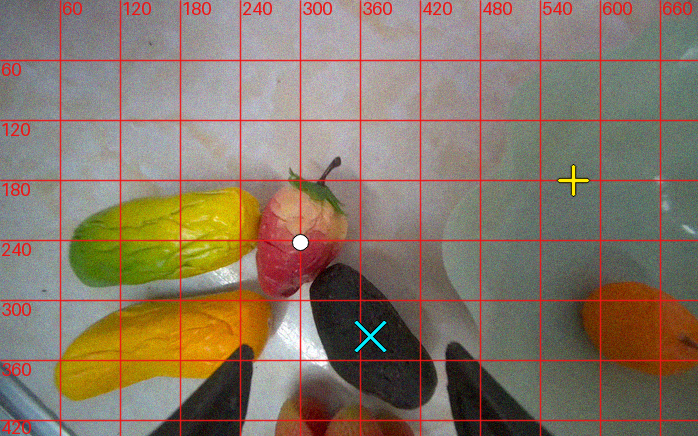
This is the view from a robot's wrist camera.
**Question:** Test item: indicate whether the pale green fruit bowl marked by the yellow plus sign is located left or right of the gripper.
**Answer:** right

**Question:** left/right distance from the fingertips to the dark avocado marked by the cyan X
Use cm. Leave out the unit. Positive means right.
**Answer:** +1.4

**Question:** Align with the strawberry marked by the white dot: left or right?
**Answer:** left

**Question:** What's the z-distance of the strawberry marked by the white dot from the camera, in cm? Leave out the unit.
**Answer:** 12.6

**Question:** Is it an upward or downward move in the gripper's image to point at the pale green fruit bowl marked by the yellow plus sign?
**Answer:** up

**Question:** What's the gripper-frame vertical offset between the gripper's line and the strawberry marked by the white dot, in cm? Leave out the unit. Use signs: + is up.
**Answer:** +2.0

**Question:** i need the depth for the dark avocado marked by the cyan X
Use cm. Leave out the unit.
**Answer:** 13.1

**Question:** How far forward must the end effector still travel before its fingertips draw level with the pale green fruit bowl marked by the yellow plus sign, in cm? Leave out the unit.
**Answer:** 9.7

